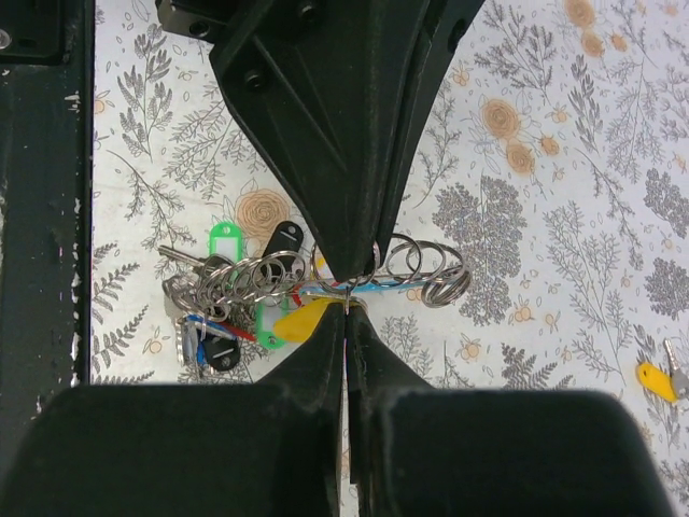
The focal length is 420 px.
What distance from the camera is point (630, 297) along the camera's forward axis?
1.251 ft

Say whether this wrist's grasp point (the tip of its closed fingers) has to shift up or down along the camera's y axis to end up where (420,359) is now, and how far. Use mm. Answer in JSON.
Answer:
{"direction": "down", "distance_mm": 53}

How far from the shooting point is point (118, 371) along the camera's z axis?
0.263 meters

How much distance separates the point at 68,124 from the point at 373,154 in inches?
10.42

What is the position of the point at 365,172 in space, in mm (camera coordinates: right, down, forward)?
(5, -26, 122)

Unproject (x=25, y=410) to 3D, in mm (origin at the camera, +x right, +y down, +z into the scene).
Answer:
(-190, 87, 245)

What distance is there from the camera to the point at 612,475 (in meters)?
0.030

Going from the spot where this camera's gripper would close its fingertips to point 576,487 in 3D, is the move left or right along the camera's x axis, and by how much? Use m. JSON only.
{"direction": "right", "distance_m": 0.017}

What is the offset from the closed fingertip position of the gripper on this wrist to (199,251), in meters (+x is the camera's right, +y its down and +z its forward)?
(-0.102, -0.027, 0.142)

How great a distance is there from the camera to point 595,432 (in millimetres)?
32

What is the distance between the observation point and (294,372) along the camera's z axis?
0.087 metres

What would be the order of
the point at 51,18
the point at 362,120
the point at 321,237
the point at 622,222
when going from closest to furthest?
1. the point at 362,120
2. the point at 321,237
3. the point at 51,18
4. the point at 622,222

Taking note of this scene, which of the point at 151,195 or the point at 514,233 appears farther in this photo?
the point at 514,233

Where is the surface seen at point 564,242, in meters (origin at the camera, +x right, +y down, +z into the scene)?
(0.193, -0.018, 0.374)

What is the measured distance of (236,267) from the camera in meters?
0.285

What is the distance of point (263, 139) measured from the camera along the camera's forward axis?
0.458ft

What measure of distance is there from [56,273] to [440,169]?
0.955 feet

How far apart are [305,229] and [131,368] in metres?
0.148

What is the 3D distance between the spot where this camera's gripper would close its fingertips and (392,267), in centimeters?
18.0

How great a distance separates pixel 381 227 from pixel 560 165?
326 mm

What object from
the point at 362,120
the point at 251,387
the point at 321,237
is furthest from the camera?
the point at 321,237

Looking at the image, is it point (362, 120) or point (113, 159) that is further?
point (113, 159)

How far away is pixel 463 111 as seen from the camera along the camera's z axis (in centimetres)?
37.4

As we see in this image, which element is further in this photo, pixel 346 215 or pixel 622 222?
pixel 622 222

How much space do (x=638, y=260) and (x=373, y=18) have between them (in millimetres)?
397

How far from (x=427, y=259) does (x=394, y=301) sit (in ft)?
0.148

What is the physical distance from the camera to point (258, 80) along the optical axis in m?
0.136
